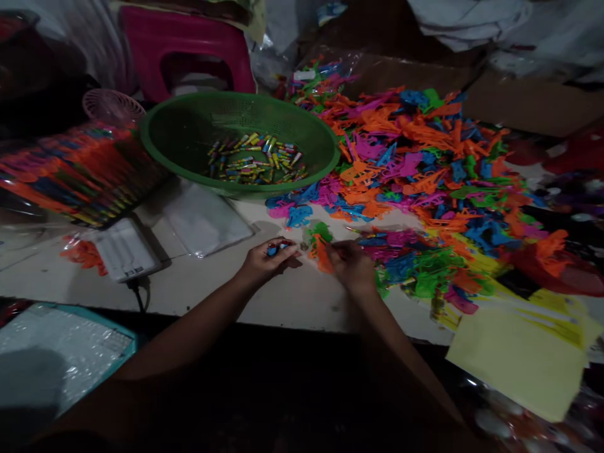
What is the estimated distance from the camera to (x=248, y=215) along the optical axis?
1.409ft

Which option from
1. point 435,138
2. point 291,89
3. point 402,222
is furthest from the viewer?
point 291,89

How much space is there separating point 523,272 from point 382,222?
0.31 metres

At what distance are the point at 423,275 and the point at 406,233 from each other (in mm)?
119

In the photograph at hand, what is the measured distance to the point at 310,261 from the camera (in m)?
0.40

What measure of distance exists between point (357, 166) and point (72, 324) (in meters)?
0.77

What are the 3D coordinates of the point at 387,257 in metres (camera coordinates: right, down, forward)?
(0.162, 0.080, 0.400)

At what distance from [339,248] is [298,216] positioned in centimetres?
13.6

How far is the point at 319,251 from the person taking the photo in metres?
0.37

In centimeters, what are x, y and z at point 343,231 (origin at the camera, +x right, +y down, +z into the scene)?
(9.0, 1.6, 45.5)

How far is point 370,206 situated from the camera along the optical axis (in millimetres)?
496

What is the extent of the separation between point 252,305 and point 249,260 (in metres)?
0.10

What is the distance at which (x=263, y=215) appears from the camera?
0.44m

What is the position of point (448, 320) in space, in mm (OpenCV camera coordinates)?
(265, 226, 389)

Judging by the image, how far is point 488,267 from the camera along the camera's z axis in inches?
18.52

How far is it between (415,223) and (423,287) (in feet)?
0.68

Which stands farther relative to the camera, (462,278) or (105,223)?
(462,278)

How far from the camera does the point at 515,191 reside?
17.59 inches

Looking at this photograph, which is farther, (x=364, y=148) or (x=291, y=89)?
(x=291, y=89)

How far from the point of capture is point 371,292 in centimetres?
30.0

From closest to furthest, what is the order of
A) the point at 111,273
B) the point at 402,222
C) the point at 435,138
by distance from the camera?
1. the point at 111,273
2. the point at 435,138
3. the point at 402,222

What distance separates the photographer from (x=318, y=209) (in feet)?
1.56

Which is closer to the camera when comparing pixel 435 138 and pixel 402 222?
pixel 435 138
